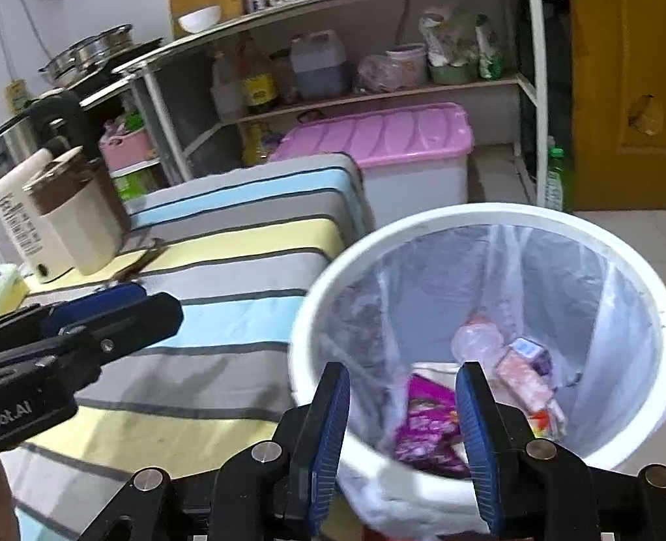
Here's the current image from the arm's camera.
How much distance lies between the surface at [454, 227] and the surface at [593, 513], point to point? About 287 millimeters apart.
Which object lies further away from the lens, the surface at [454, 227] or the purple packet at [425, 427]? The surface at [454, 227] is the more distant one.
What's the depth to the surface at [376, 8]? I'd say 1099 millimeters.
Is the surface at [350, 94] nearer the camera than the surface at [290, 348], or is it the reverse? The nearer one is the surface at [290, 348].
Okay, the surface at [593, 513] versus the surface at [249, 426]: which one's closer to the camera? The surface at [593, 513], by the look of it.
